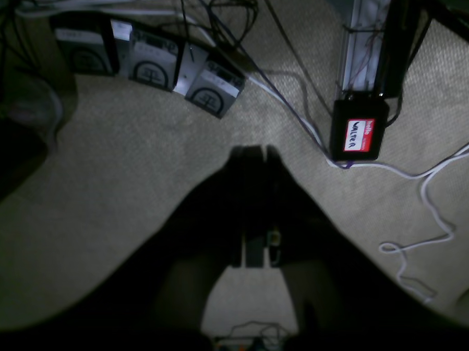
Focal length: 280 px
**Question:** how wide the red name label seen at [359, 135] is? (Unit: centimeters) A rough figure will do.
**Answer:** About 6cm across.

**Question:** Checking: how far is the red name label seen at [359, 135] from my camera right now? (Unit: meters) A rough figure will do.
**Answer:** It's roughly 0.59m from the lens.

